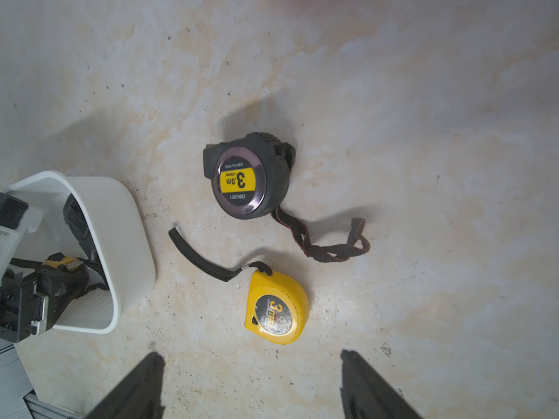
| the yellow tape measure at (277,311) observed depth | 0.201 m |
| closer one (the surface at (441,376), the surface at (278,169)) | The surface at (278,169) |
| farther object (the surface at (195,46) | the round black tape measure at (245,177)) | The surface at (195,46) |
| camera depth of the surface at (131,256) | 0.233 m |
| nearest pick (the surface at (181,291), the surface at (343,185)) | The surface at (343,185) |
